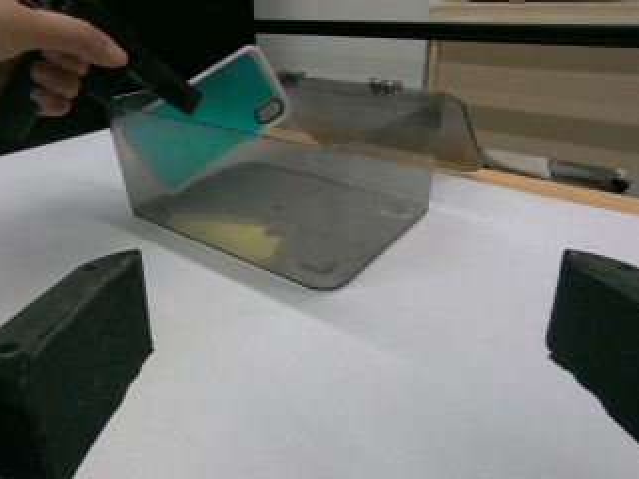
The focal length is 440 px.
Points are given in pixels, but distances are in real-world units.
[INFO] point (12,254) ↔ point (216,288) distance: 17 centimetres.
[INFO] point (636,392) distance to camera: 8 centimetres.
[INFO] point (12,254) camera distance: 32 centimetres.
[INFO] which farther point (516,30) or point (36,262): Point (516,30).
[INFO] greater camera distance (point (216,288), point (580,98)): Point (580,98).
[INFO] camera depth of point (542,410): 20 centimetres.
